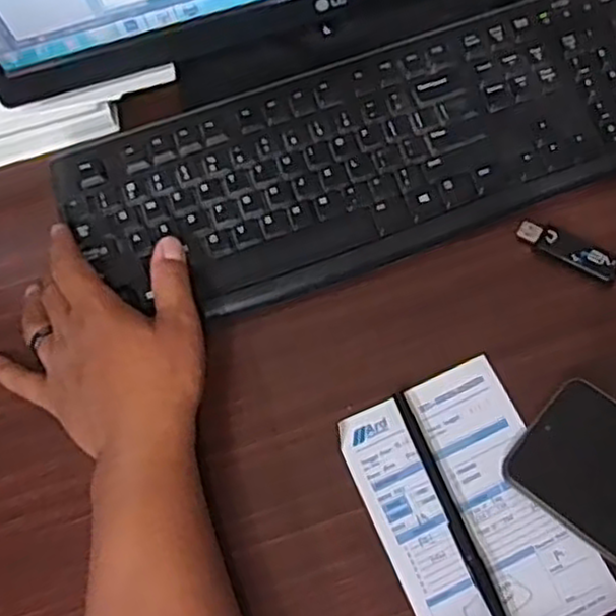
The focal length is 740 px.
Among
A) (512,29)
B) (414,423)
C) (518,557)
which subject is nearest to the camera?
(518,557)

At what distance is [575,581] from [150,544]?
0.746ft

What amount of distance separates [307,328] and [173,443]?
11.3 cm

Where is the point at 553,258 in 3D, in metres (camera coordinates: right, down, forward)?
(0.160, -0.032, 0.471)

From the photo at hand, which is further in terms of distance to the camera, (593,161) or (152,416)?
(593,161)

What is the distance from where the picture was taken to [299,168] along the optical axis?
513 millimetres

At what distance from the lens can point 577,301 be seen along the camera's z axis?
46.2cm

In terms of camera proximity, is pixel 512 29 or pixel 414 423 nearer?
pixel 414 423

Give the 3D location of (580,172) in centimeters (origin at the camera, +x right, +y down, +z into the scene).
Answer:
(18.3, -9.1, 48.4)

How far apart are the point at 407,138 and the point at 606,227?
5.77 inches

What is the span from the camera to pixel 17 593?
46.3 cm

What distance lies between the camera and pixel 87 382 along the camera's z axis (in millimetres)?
447

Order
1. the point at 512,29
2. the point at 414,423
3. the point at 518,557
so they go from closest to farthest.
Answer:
1. the point at 518,557
2. the point at 414,423
3. the point at 512,29

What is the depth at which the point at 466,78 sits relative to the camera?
513 millimetres

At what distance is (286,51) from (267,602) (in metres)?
0.402

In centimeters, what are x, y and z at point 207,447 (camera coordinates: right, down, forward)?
(-6.0, 8.6, 46.5)

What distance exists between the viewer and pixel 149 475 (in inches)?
15.91

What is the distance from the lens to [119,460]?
1.356 ft

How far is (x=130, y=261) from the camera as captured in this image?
50.5cm

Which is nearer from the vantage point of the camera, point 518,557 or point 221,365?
point 518,557

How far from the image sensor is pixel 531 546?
15.84 inches

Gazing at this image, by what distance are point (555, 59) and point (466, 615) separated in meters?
0.372

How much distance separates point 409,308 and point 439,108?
0.474ft
